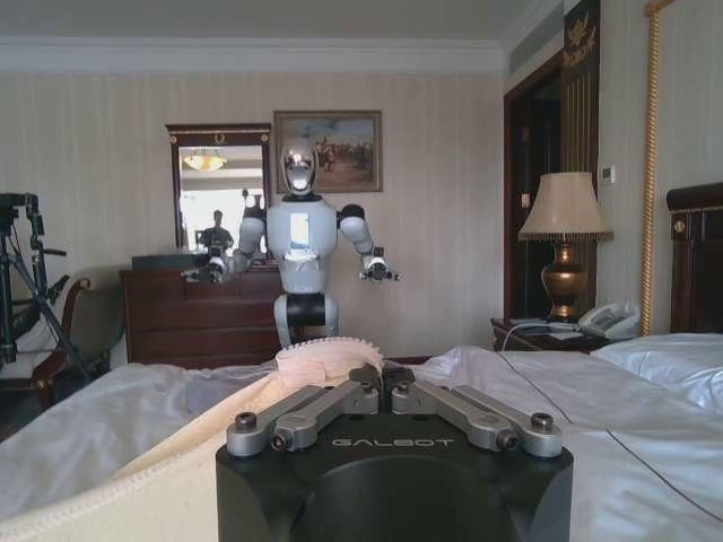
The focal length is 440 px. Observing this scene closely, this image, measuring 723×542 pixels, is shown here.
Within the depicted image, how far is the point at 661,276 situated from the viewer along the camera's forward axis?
1.855m

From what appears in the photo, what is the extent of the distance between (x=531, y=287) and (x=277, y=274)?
1.943 meters

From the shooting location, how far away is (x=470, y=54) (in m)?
3.389

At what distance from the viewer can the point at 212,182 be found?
128.43 inches

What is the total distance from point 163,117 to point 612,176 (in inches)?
117.40

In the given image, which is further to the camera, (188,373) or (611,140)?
(611,140)

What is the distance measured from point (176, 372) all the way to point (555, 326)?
1653 mm

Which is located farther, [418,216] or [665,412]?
[418,216]

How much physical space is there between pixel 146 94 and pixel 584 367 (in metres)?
3.360

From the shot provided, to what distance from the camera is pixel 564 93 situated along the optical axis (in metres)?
2.524

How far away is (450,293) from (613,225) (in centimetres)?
150.3

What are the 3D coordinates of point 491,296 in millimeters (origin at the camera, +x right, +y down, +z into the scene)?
(1084, 185, 3532)

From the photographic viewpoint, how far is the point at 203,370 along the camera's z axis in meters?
1.493

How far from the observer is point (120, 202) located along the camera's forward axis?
3.265m

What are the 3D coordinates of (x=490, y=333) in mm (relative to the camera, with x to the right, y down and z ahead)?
(1084, 487, 3559)

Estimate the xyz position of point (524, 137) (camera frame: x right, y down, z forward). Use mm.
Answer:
(1273, -1030, 3328)

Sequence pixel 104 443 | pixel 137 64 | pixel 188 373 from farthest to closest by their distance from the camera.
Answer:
pixel 137 64
pixel 188 373
pixel 104 443

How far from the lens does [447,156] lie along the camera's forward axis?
3432mm

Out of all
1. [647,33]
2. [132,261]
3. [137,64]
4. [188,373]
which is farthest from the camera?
[137,64]

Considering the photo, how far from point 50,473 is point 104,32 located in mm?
3229

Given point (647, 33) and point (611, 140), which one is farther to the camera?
point (611, 140)

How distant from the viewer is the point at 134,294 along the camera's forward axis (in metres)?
2.827

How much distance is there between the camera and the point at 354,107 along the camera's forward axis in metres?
3.355
